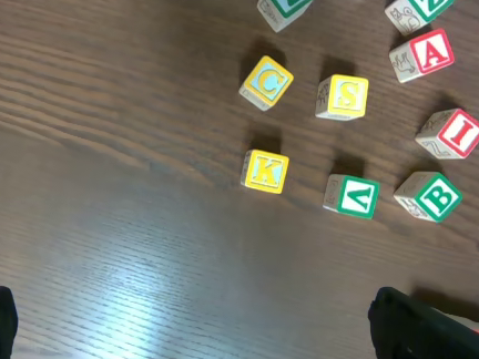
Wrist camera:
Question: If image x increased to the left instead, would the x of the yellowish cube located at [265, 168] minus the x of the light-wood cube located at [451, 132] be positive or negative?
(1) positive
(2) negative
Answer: (1) positive

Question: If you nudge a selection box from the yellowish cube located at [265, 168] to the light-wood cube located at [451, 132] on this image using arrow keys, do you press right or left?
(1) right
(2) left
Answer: (1) right

